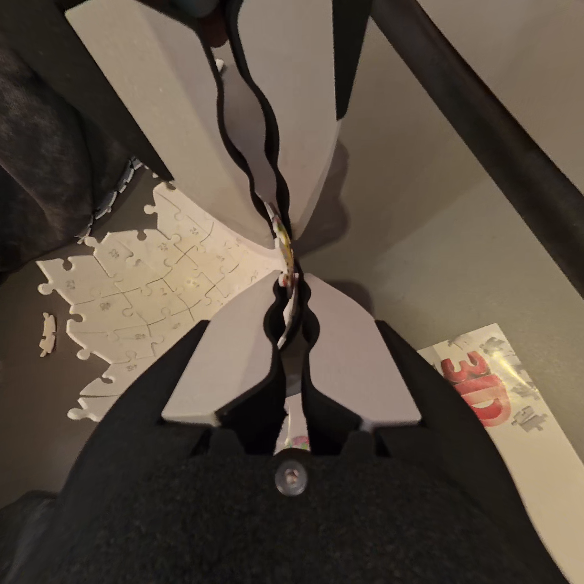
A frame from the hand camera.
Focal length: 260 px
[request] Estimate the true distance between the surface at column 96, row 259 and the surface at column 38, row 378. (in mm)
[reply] 231mm
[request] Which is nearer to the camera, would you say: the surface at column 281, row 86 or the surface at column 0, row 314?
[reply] The surface at column 281, row 86
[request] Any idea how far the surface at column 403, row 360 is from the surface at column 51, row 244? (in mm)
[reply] 372mm
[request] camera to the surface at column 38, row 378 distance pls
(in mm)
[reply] 283mm
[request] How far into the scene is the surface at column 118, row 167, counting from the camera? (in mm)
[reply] 254mm
